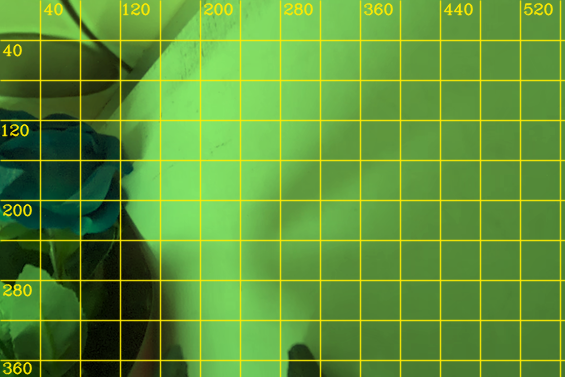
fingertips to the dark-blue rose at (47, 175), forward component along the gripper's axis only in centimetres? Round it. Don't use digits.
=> eight centimetres
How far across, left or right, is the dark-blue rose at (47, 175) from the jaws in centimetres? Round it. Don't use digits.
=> eight centimetres to the left
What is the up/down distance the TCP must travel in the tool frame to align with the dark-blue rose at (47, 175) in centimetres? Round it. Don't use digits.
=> one centimetre up
